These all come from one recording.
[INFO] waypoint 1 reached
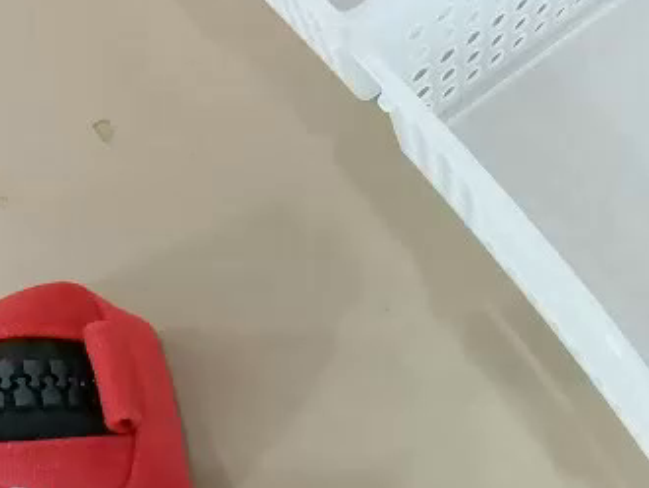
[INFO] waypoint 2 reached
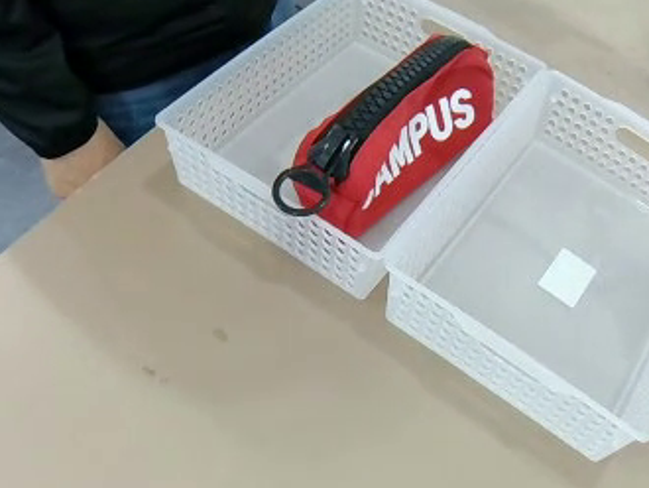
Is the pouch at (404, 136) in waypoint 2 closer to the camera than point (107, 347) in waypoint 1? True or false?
false
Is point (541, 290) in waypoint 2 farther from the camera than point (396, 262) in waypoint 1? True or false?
true
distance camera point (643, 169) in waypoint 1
25.5 centimeters
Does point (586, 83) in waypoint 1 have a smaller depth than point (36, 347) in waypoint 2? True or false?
true
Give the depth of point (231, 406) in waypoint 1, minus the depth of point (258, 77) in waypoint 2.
-36.3 centimeters
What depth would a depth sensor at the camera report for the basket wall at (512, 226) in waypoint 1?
18.7 centimeters
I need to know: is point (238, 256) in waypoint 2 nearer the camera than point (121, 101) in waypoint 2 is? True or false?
true
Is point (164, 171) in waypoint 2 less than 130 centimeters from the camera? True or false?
true
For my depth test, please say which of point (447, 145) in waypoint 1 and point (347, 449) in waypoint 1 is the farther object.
point (347, 449) in waypoint 1
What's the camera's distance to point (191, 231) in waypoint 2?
56.7 centimeters
